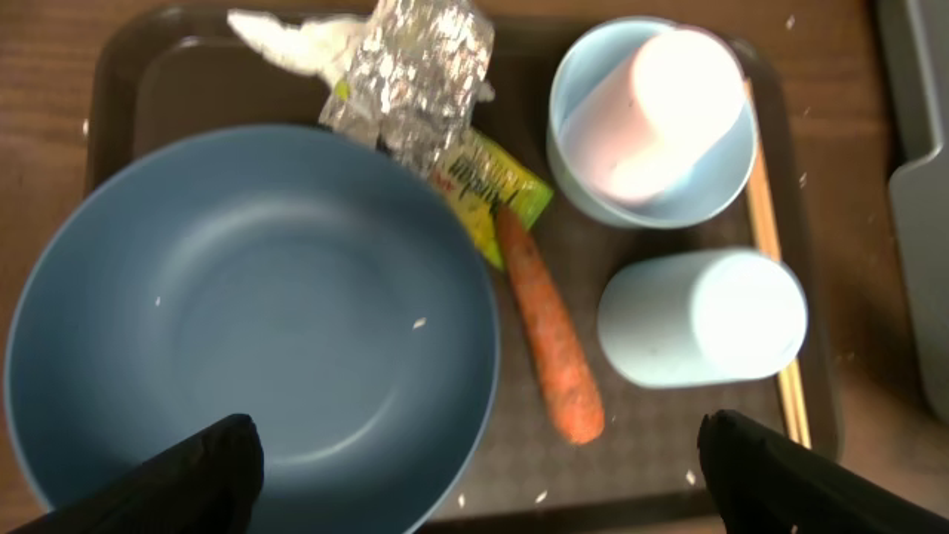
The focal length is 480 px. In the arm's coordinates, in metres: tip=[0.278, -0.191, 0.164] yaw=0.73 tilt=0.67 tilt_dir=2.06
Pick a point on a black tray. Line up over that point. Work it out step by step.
Black tray: at (186, 83)
Spot straight below the gripper: (419, 390)
Offset right in the picture ≈ -0.135 m
Offset up in the picture ≈ 0.167 m
Picture right, in the arm's axes = (cos(yaw), sin(yaw)) = (cos(0.73), sin(0.73)) = (0.745, 0.667)
Picture up, in the arm's axes = (-sin(yaw), cos(yaw)) = (-0.667, 0.745)
Move = offset right × picture right + offset up × picture up = -0.135 × (0.745, 0.667) + 0.167 × (-0.667, 0.745) = (-0.212, 0.034) m
New position = tip + move = (0.278, -0.191) + (-0.212, 0.034) = (0.066, -0.157) m
Distance to move = √((-0.212)² + 0.034²) = 0.215 m
Lined up to begin with (within 0.02 m)? 0.215 ≥ 0.02, so no
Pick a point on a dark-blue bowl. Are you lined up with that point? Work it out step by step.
Dark-blue bowl: at (258, 284)
Spot straight below the gripper: (419, 390)
Offset right in the picture ≈ -0.086 m
Offset up in the picture ≈ 0.054 m
Picture right, in the arm's axes = (cos(yaw), sin(yaw)) = (cos(0.73), sin(0.73)) = (0.745, 0.667)
Picture up, in the arm's axes = (-sin(yaw), cos(yaw)) = (-0.667, 0.745)
Move = offset right × picture right + offset up × picture up = -0.086 × (0.745, 0.667) + 0.054 × (-0.667, 0.745) = (-0.100, -0.017) m
New position = tip + move = (0.278, -0.191) + (-0.100, -0.017) = (0.178, -0.208) m
Distance to move = √((-0.100)² + (-0.017)²) = 0.101 m
Lined up (within 0.02 m)? 0.101 ≥ 0.02, so no
